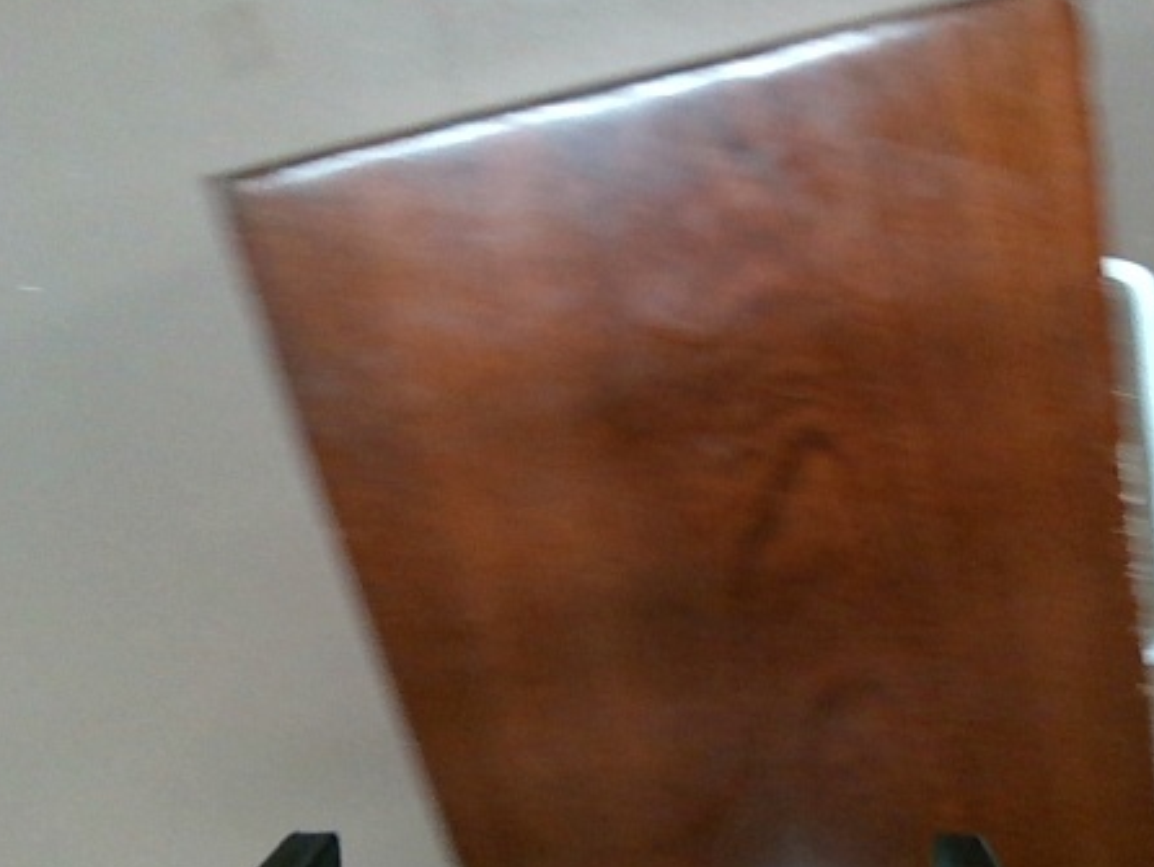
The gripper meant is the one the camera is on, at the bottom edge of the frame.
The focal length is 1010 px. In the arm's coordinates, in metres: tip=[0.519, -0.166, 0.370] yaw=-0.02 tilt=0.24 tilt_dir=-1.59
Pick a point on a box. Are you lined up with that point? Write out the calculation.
Box: pixel (718, 521)
Where the gripper would land: (667, 509)
Error right in the picture: about 0.015 m
Error up in the picture: about -0.005 m
Picture right, in the arm's axes = (cos(yaw), sin(yaw)) = (cos(-0.02), sin(-0.02)) = (1.000, -0.020)
Picture up, in the arm's axes = (-sin(yaw), cos(yaw)) = (0.020, 1.000)
Move = error right * picture right + error up * picture up = 0.015 * (1.000, -0.020) + (-0.005) * (0.020, 1.000) = (0.015, -0.005) m
Target = tip + move = (0.519, -0.166) + (0.015, -0.005) = (0.534, -0.171) m
Distance to move = sqrt(0.015^2 + (-0.005)^2) = 0.016 m
Lined up (within 0.02 m)? 0.016 < 0.02, so yes
